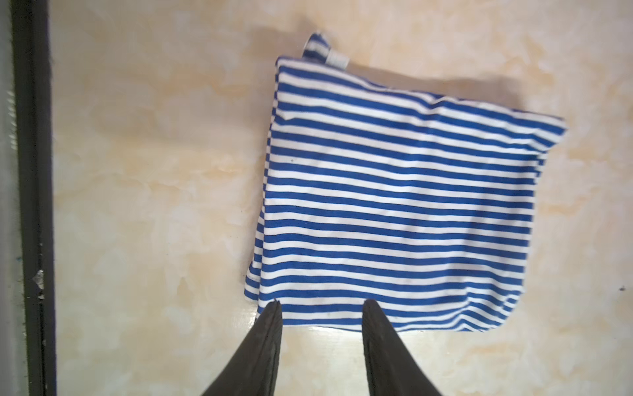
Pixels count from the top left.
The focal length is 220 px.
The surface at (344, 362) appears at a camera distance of 7.8 in.
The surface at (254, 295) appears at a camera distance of 6.6 in.
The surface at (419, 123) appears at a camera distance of 6.0 in.
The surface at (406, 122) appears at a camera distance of 6.0 in.
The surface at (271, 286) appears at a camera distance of 6.1 in.
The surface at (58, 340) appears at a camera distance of 6.0 in.
